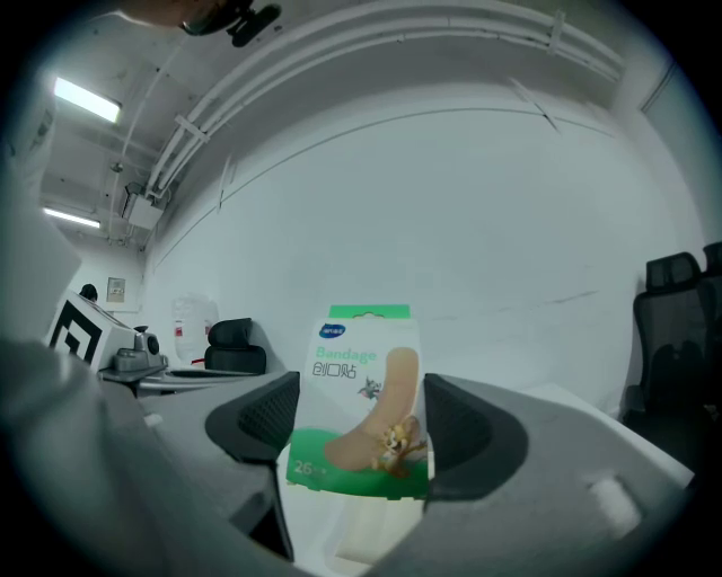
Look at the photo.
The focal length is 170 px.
point (217, 293) observed depth: 98.4 centimetres
farther from viewpoint point (348, 156) vs point (262, 193): Point (262, 193)
point (322, 145) camera range: 85.3 centimetres
point (249, 145) depth from viewpoint: 115.1 centimetres
point (348, 257) distance to camera: 72.1 centimetres
